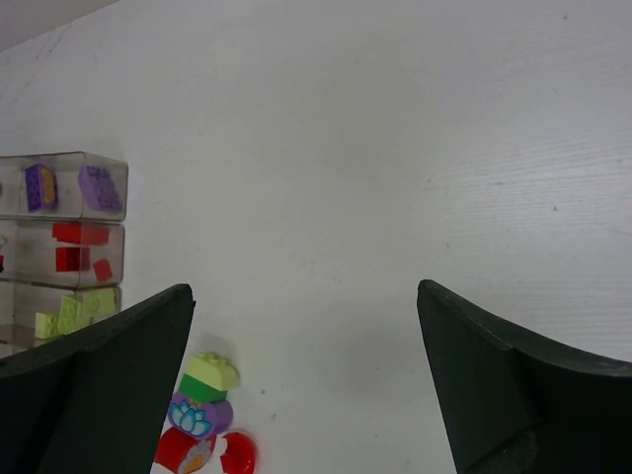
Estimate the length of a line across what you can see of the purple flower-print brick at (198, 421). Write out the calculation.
Physical size ≈ 3.3 cm
Edge pixels: (195, 438), (202, 404)
Size in the image = √((202 - 195)² + (438 - 404)²) = 35 px
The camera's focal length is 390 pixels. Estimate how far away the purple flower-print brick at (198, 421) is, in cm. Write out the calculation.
Distance from the camera = focal length · physical size / size in the image = 390 · 3.3 / 35 = 36.8 cm
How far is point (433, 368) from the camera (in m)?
0.130
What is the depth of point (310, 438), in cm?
38.7
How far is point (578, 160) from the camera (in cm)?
30.3
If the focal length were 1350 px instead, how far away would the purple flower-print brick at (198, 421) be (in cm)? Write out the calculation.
Distance from the camera = focal length · physical size / size in the image = 1350 · 3.3 / 35 = 127.3 cm
